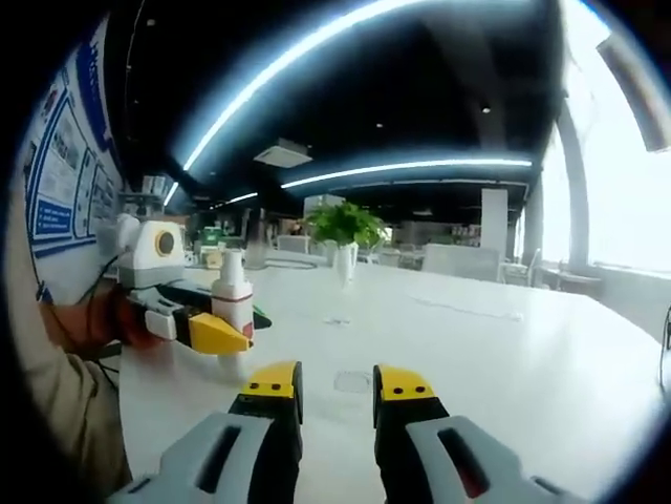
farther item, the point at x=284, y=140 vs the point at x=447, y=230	point at x=447, y=230
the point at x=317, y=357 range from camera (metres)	0.23
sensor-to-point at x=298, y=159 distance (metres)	4.04
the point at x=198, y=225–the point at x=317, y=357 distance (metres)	6.09
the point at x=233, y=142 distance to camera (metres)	3.38
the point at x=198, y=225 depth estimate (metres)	4.89
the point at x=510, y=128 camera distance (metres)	2.06
